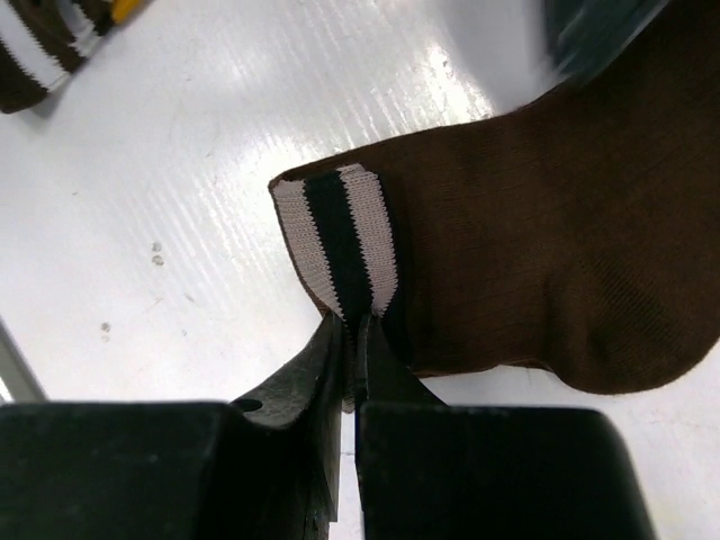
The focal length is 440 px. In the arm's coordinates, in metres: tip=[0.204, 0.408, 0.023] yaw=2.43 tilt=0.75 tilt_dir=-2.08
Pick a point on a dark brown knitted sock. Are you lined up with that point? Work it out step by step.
Dark brown knitted sock: pixel (556, 242)
Going straight down, the gripper lands at: (362, 313)
Gap right in the picture ≈ 0.064 m
Gap up in the picture ≈ 0.026 m
Picture right, in the arm's axes = (cos(yaw), sin(yaw)) = (cos(2.43), sin(2.43)) = (-0.757, 0.653)
Picture up, in the arm's axes = (-sin(yaw), cos(yaw)) = (-0.653, -0.757)
Move = gap right × picture right + gap up × picture up = 0.064 × (-0.757, 0.653) + 0.026 × (-0.653, -0.757) = (-0.065, 0.022) m
New position = tip + move = (0.204, 0.408) + (-0.065, 0.022) = (0.139, 0.430) m
Length of the move = √((-0.065)² + 0.022²) = 0.069 m
Lined up (within 0.02 m)? 0.069 ≥ 0.02, so no
